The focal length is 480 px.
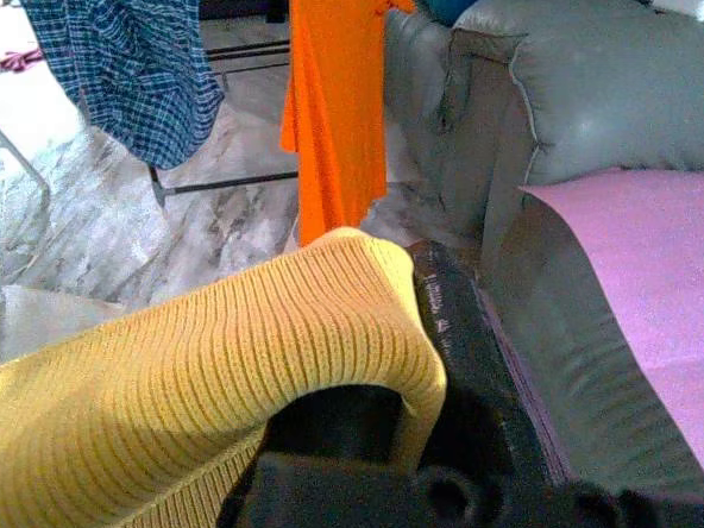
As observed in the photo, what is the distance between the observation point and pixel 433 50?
35.07 inches

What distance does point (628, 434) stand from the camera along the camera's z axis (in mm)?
518

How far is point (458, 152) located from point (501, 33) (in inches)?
10.88

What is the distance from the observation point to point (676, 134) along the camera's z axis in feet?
1.942

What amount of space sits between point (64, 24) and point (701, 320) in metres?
0.820

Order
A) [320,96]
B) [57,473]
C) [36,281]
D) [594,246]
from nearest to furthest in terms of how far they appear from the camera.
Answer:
[57,473] → [594,246] → [320,96] → [36,281]

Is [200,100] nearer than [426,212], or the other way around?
[200,100]

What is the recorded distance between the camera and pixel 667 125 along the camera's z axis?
1.923ft

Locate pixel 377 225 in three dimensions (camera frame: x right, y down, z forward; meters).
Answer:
(0.056, -0.086, 1.075)

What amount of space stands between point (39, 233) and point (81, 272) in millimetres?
186

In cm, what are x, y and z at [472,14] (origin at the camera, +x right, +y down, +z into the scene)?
(19.4, -40.1, 76.9)

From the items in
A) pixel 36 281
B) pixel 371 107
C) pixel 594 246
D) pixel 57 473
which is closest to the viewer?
pixel 57 473

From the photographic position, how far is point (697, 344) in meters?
0.453

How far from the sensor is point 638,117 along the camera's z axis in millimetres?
580

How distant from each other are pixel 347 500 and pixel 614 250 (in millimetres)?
532

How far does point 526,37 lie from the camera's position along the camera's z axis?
661mm

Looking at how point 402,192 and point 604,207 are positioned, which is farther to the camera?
point 402,192

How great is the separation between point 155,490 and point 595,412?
0.602 metres

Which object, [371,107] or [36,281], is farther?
[36,281]

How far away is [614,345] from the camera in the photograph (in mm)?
514

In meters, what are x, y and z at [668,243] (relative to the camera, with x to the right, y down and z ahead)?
(0.331, -0.022, 0.510)

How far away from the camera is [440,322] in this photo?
70mm

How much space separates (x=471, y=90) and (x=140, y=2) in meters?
0.550
